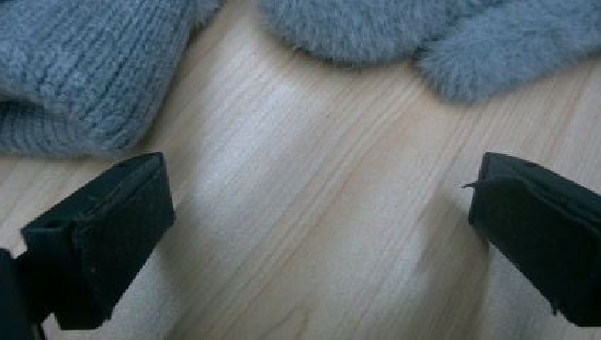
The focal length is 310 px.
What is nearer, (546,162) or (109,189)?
(109,189)

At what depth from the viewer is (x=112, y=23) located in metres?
0.083

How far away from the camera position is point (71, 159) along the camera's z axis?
101 millimetres

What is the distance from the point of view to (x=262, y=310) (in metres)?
0.083

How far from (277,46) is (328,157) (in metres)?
0.053

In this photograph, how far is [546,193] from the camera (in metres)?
0.061

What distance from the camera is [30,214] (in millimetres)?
93

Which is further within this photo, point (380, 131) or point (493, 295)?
point (380, 131)

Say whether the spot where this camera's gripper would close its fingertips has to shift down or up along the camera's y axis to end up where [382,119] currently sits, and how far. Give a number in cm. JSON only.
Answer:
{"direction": "up", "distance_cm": 2.4}

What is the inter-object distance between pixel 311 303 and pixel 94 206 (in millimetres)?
58

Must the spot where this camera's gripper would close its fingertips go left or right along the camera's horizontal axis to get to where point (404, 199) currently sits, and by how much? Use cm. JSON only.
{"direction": "right", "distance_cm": 2.3}

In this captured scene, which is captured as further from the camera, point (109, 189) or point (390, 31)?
point (390, 31)

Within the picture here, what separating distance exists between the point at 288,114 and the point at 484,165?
0.206ft

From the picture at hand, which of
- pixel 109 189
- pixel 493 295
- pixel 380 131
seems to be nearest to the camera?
pixel 109 189

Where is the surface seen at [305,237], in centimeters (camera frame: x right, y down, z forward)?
(0.2, 2.0, 9.2)

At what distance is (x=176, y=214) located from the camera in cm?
9.4

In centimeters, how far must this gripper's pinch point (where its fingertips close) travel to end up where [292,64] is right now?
4.9

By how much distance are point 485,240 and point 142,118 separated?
109 mm

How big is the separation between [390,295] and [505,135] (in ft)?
0.228

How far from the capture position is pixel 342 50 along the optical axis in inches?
4.38

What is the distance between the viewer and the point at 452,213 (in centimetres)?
9.5

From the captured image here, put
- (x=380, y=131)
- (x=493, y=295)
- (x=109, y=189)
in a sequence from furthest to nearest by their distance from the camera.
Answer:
(x=380, y=131)
(x=493, y=295)
(x=109, y=189)

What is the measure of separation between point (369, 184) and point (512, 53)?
7.2cm

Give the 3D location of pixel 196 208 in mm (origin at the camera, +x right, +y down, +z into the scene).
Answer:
(-32, 12, 95)

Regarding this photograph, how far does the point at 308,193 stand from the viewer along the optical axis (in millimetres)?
97

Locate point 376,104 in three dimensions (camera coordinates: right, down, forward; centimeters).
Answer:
(2.8, -2.4, 11.1)

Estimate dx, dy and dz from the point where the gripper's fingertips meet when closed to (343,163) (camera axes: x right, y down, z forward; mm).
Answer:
(4, -9, -11)
